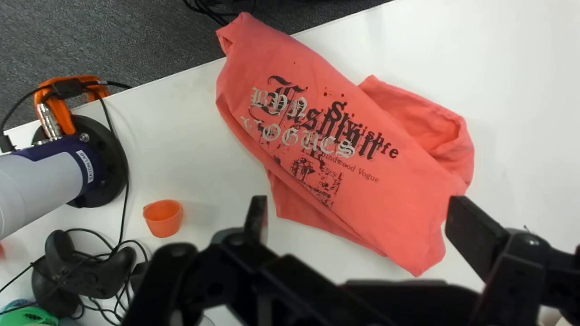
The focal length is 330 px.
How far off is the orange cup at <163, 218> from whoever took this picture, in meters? 0.540
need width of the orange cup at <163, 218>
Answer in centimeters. 5.9
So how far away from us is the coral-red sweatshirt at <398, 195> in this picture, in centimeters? 45.8
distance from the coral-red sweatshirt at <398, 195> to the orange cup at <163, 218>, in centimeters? 36.8
